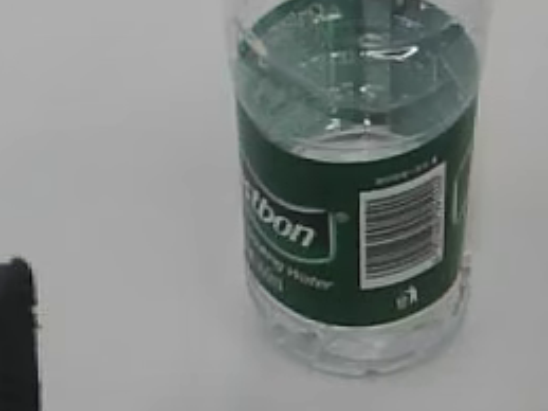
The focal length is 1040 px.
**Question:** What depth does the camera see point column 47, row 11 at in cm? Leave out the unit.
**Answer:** 39.0

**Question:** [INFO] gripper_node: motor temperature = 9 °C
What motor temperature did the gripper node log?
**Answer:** The logged motor temperature was 9 °C.

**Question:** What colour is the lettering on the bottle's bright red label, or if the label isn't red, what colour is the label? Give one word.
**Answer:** Green

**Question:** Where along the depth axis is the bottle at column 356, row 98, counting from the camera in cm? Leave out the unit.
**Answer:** 19.8

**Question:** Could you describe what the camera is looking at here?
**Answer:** A clear plastic bottle with a printed wraparound label stands on a plain, pale surface. The label shows white lettering and a barcode, and the top of the bottle is cut off by the frame. A dark object pokes in at the lower left edge.

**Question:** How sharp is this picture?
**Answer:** Somewhat soft and blurry

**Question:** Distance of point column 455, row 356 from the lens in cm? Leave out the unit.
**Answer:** 26.3

